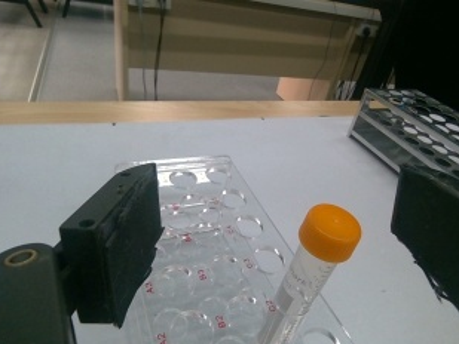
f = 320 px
Please work out how wide the orange cap at pixel (330, 232) is. Answer in inches.
0.8
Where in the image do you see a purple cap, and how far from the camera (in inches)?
No purple cap in view
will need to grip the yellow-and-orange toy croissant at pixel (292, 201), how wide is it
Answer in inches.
Not visible
